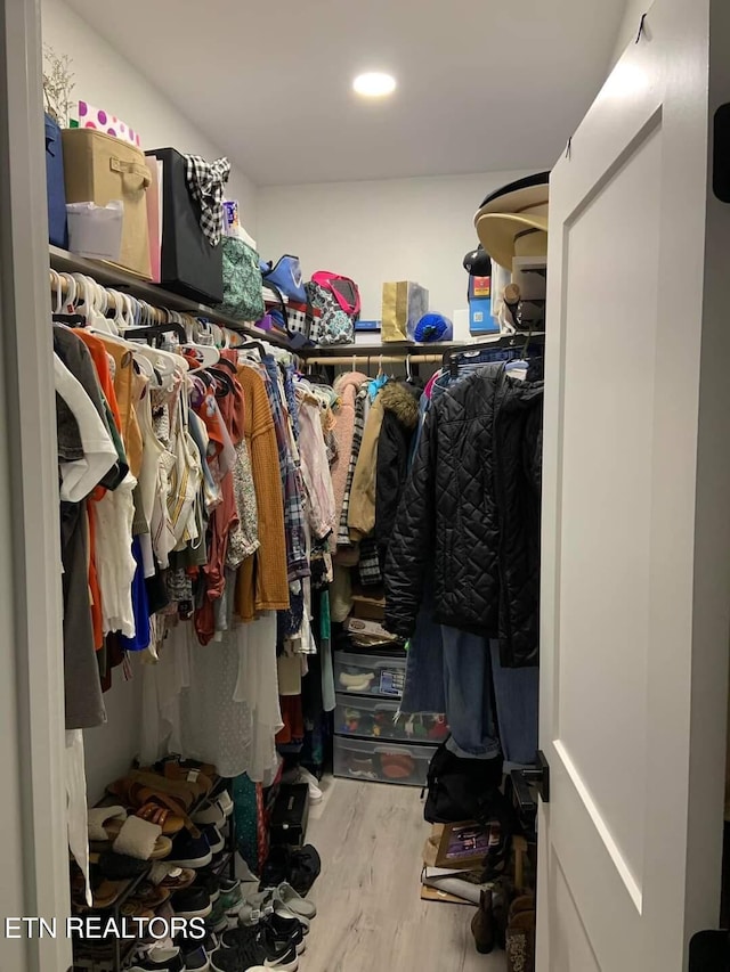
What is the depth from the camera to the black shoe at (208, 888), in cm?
208.4
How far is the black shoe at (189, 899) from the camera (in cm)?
198.9
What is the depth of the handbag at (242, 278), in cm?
234.6
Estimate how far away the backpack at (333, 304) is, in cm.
318.0
